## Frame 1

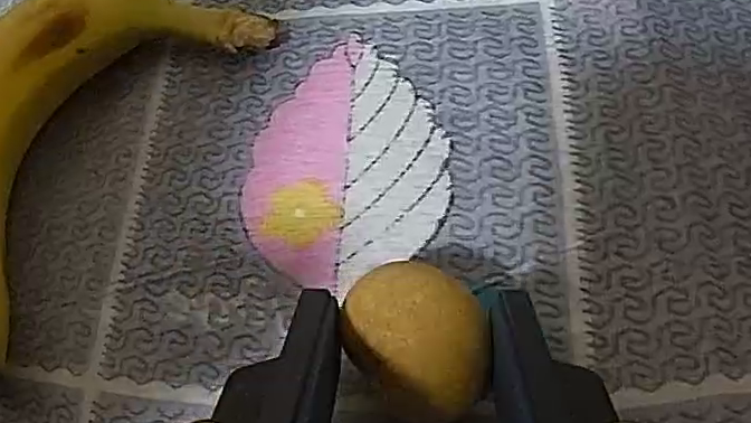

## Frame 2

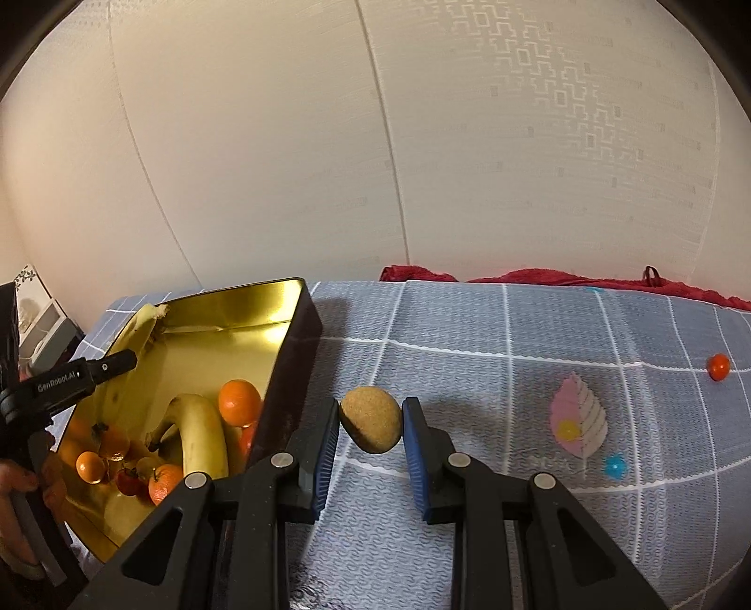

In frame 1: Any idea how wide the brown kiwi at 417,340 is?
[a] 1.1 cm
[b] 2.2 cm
b
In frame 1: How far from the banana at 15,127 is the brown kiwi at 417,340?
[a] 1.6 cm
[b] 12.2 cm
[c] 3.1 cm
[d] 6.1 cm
b
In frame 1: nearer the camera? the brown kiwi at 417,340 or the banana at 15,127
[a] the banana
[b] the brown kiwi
b
